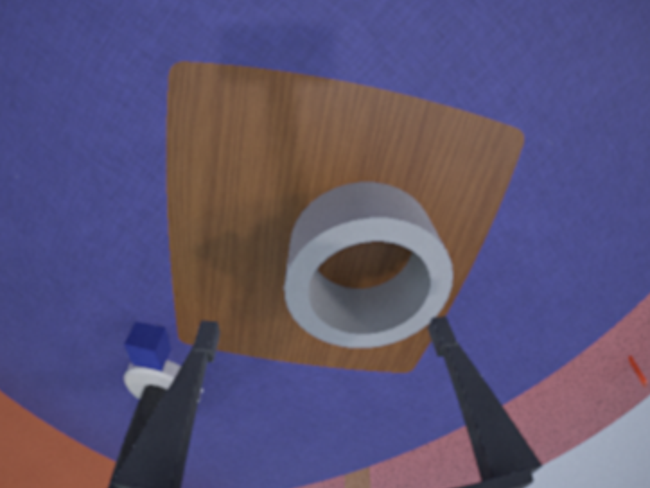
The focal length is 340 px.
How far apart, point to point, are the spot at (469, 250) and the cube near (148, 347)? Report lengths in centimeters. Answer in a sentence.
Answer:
The distance of the spot at (469, 250) from the cube near (148, 347) is about 28.3 cm.
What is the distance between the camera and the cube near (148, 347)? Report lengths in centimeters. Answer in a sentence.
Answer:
The cube near (148, 347) has a depth from the camera of 27.0 cm.
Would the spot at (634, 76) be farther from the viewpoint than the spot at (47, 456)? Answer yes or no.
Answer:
No.
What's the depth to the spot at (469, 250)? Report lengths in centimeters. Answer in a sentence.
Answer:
Looking through the camera, the spot at (469, 250) is about 25.1 cm away.
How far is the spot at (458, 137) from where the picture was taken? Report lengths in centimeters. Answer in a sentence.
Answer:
The spot at (458, 137) is at a depth of 20.2 cm.
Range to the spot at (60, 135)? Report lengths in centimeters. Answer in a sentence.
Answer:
The distance between the lens and the spot at (60, 135) is 19.1 cm.
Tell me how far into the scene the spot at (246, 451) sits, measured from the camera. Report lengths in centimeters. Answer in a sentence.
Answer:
The camera sees the spot at (246, 451) at a depth of 45.4 cm.
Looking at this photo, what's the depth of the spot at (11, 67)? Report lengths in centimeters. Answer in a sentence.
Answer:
Along the camera's viewing axis, the spot at (11, 67) is 15.5 cm out.
